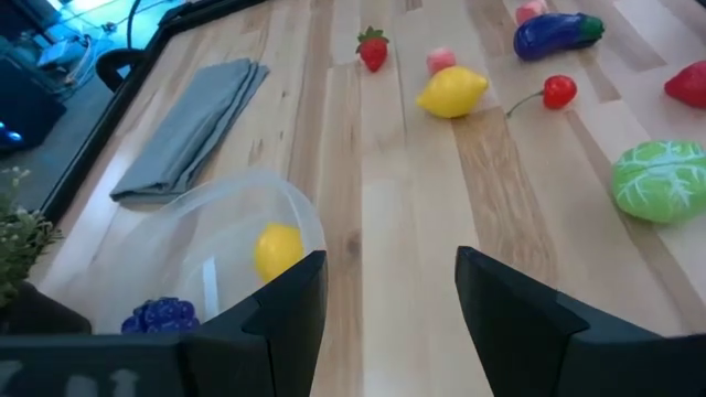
Along the gripper's own axes, the cabbage at column 660, row 169 is offset from the fingertips by 16.5 cm right, 0.3 cm up and 10.3 cm forward.
Depth-wise, along the approach, the container at column 184, row 259 lies in front of the fingers by 20.4 cm.
The straight-line distance between the gripper tips and the red strawberry at column 373, row 42 is 35.9 cm.
Measured in the wrist cam image, the yellow fruit at column 449, row 97's vertical distance from the end effector's aim line is 3.5 cm up.
Ignoring sideways offset, the yellow fruit at column 449, row 97 is ahead of the fingertips along the approach axis by 23.0 cm.
Relative to the end effector, the container at column 184, row 259 falls on the left.
